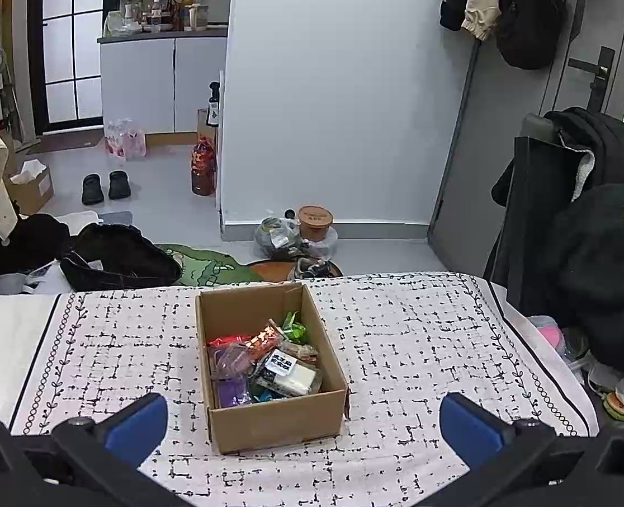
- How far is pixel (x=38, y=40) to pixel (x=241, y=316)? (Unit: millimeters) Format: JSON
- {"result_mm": 3010}
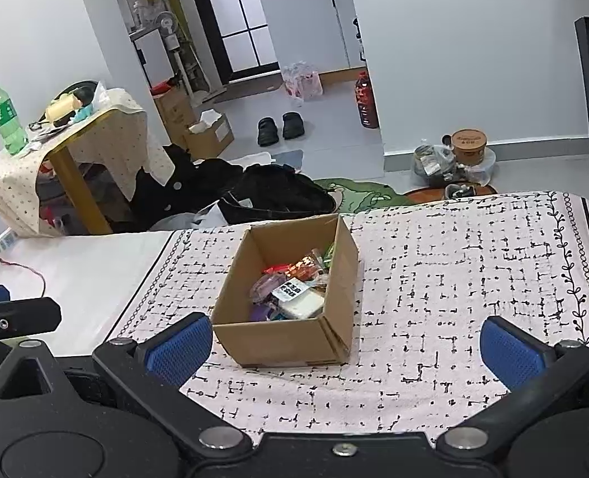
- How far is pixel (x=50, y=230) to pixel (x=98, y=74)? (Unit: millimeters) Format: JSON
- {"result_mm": 925}
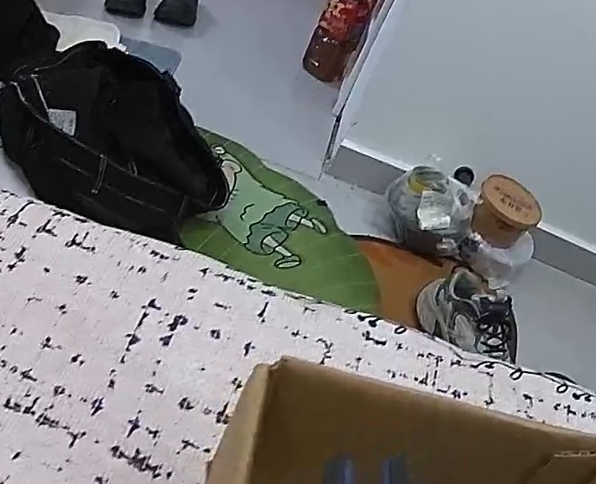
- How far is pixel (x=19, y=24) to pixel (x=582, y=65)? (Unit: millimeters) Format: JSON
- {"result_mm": 1083}
